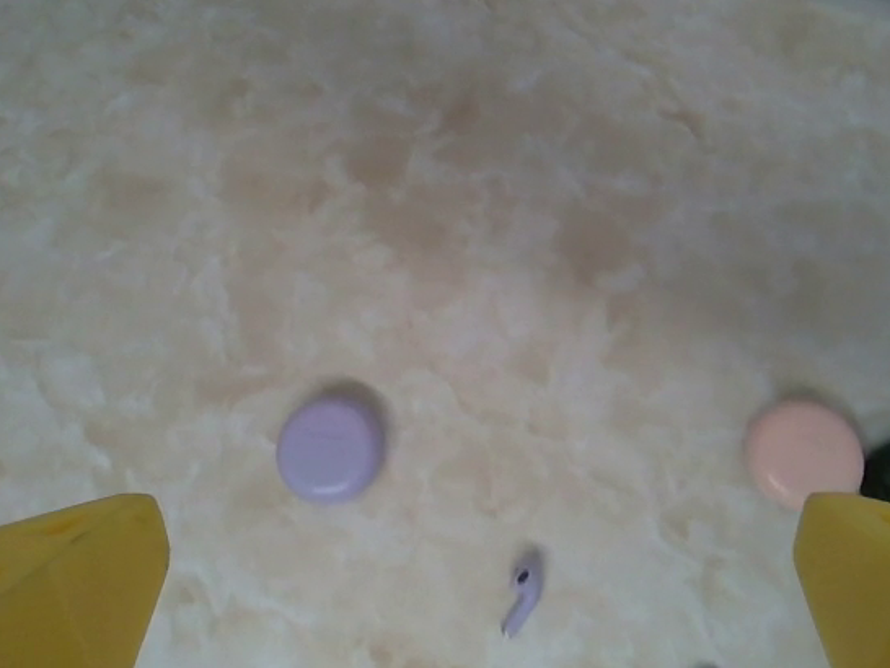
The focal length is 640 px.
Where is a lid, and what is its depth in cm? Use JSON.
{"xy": [331, 440], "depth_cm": 29.7}
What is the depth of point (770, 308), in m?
0.324
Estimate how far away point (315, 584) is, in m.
0.291
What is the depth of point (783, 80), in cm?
37.4
